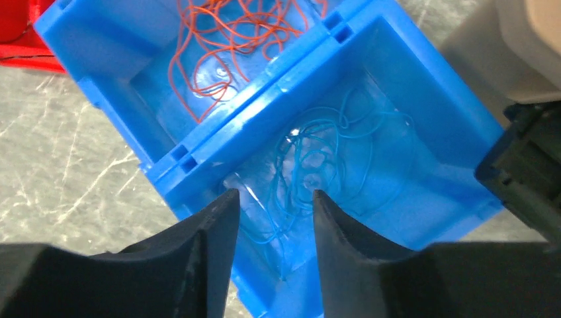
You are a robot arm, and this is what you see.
What horizontal direction in the frame should the blue plastic two-compartment bin at (355, 119) be shifted so that it lines up with the gripper?
left
Which is it in the photo: is the smaller red plastic bin at (26, 53) to the left or to the right of the blue plastic two-compartment bin at (355, 119)?
left
Is a 7 centimetres forward movement of the gripper going to undershoot the smaller red plastic bin at (26, 53) with the fingertips?
yes
Up or down in the image: which way must the smaller red plastic bin at (26, 53) move to reach the blue plastic two-compartment bin at (355, 119)?
down
